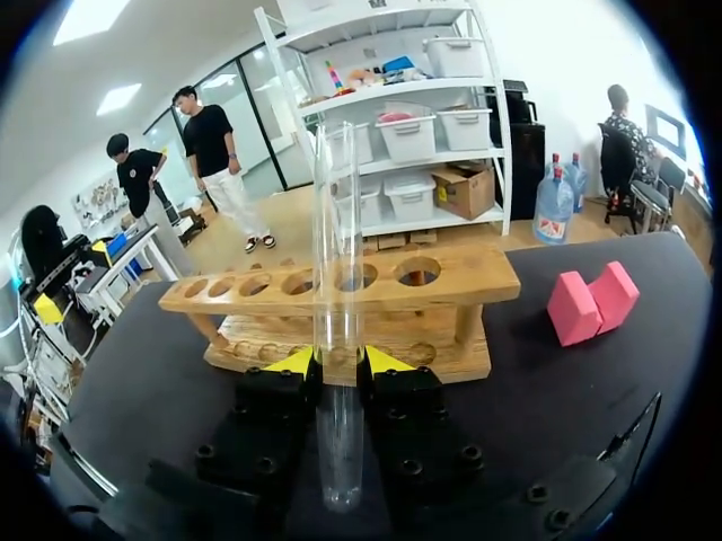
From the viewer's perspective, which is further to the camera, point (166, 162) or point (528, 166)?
point (166, 162)

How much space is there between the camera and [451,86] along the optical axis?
86.7cm

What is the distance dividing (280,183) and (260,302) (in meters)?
3.640

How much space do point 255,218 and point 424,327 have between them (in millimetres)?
2082

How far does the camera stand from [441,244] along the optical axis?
1.439 meters

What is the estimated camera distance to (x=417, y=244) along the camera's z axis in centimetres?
151.6

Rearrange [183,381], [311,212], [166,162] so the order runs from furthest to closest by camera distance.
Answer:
[166,162]
[311,212]
[183,381]

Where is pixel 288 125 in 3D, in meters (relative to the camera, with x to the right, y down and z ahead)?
(-0.790, -1.874, 2.817)

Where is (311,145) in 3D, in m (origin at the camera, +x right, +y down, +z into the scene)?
(-0.192, -0.658, 1.226)

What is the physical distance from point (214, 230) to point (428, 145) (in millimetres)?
3077

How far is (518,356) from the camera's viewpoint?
0.414ft

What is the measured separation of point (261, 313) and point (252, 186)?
395.3 cm

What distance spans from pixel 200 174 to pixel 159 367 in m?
1.940

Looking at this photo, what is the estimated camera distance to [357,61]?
1.212 m

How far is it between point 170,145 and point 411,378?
4967mm

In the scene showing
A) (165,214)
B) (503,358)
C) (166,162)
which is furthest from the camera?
(166,162)

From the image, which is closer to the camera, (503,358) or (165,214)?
(503,358)

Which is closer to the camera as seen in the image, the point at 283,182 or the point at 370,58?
the point at 370,58

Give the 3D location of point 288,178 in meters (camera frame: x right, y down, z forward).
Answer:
(-0.869, -1.261, 3.369)

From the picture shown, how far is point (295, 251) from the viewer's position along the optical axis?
190.3 centimetres

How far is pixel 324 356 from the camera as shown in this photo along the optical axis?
0.103 metres

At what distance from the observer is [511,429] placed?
90 millimetres

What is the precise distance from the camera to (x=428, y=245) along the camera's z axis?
1472 millimetres
